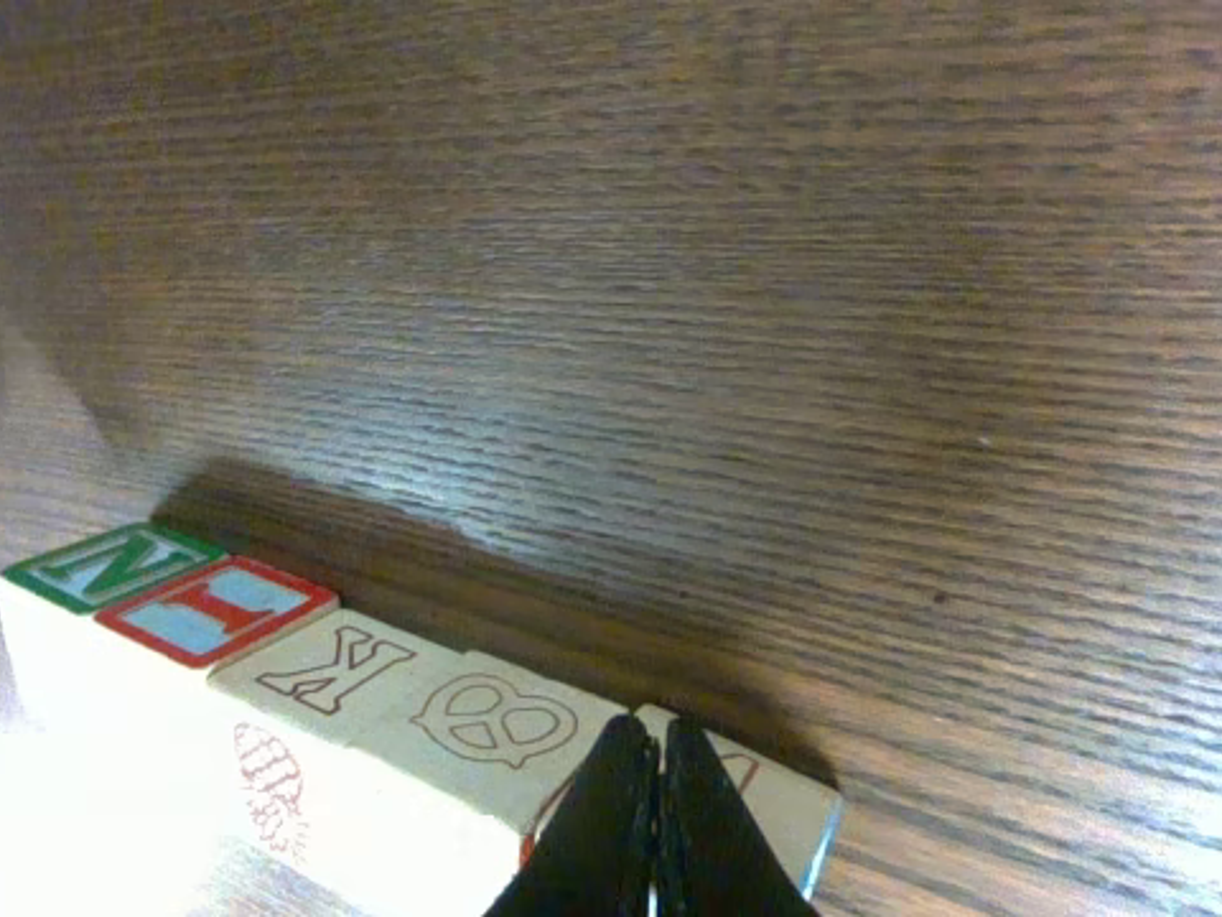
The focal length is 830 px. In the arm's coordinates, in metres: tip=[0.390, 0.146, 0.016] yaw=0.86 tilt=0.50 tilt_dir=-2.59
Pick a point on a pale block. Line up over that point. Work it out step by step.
Pale block: pixel (795, 806)
Where the gripper would land: (729, 661)
Gap right in the picture ~ 0.012 m
Gap up in the picture ~ -0.016 m
Picture right, in the arm's axes = (cos(yaw), sin(yaw)) = (cos(0.86), sin(0.86)) = (0.652, 0.758)
Picture up, in the arm's axes = (-sin(yaw), cos(yaw)) = (-0.758, 0.652)
Move = gap right * picture right + gap up * picture up = 0.012 * (0.652, 0.758) + (-0.016) * (-0.758, 0.652) = (0.020, -0.001) m
Goal = tip + move = (0.390, 0.146) + (0.020, -0.001) = (0.410, 0.145) m
Distance to move = sqrt(0.020**2 + (-0.001)**2) = 0.02002 m
Lined up before the move (within 0.02 m)? 0.02002 >= 0.02, so no
